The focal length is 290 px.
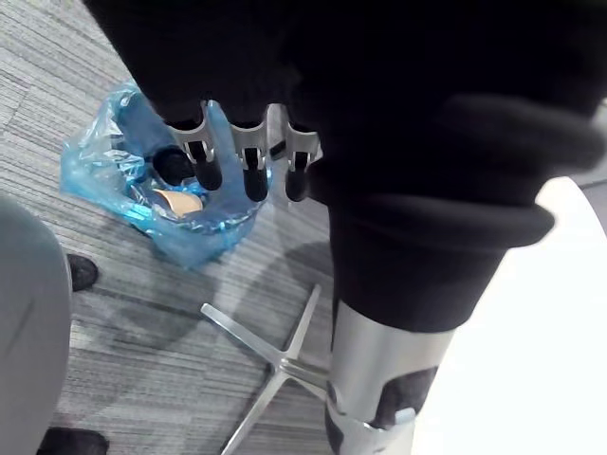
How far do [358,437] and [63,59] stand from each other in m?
0.721

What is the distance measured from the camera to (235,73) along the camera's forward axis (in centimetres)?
6.9

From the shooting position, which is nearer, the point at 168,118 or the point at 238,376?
the point at 168,118

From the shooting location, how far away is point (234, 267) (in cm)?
63.2

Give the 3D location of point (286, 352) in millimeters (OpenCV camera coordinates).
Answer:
(-52, 262, 648)

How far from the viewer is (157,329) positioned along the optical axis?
0.547 m

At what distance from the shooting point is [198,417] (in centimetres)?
57.1

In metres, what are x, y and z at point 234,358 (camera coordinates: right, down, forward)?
(-0.161, 0.261, 0.613)

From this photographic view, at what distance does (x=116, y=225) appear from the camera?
52.4 centimetres

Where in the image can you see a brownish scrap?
(177, 201)

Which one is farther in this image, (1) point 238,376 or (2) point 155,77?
(1) point 238,376

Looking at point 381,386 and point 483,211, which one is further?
point 381,386

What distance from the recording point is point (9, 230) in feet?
0.450

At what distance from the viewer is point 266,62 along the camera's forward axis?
0.062 meters

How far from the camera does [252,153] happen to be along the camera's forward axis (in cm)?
14.8

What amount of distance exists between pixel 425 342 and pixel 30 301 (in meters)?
0.176

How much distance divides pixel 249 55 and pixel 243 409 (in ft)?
2.295

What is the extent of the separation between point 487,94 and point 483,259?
1.18 inches
